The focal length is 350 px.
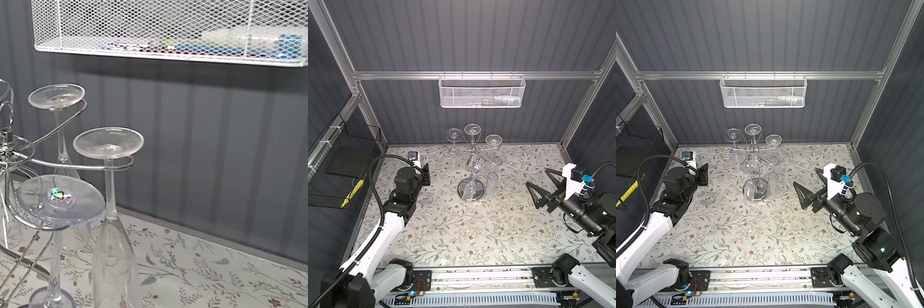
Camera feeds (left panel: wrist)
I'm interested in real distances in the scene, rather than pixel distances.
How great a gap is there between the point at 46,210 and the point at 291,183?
51.8 cm

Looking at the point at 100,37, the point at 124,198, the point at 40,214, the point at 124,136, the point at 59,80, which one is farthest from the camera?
the point at 124,198

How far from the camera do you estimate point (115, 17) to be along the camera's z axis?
1.738 ft

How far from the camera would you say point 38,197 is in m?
0.28

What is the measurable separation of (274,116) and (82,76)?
1.117ft

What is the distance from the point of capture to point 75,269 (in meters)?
0.65

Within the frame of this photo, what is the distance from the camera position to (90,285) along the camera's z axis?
2.045ft

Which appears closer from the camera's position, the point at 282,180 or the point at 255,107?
the point at 255,107

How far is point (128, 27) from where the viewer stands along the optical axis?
0.53m

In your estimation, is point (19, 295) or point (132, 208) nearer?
point (19, 295)

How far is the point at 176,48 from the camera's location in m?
0.53

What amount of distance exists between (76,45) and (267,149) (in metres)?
0.35

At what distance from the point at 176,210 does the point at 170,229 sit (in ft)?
0.16

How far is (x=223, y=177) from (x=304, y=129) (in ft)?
0.49

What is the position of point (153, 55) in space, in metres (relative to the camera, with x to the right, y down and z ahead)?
(-0.004, -0.131, 0.526)

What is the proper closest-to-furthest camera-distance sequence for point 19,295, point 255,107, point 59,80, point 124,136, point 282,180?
point 124,136 → point 19,295 → point 255,107 → point 282,180 → point 59,80

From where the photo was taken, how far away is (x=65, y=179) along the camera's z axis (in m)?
0.30

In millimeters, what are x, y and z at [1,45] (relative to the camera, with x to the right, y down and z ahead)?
(-346, -239, 758)

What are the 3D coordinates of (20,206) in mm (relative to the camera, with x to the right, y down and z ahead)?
(-102, 39, 263)

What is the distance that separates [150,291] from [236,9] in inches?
16.46

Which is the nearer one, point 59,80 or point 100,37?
point 100,37

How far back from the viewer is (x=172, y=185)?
777mm

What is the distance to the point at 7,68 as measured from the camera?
78.1 cm
